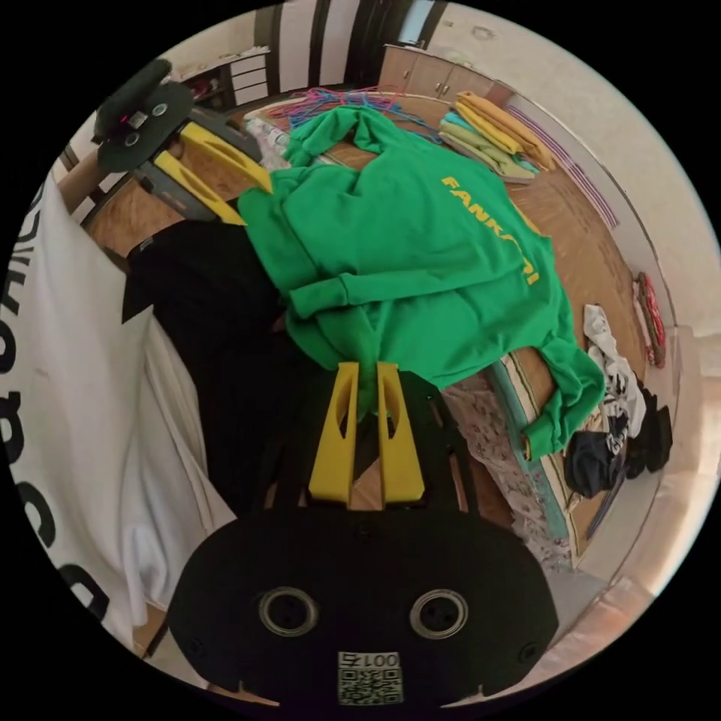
(1) How far off is the point at [547, 432] from whoever took this picture? (in m)
Solution: around 0.284 m
(2) How far off is the point at [387, 472] from whoever took this picture? (in m)
Solution: around 0.064 m
(3) How far off is the point at [534, 275] from whoever took this picture? (in m)
Solution: around 0.313 m
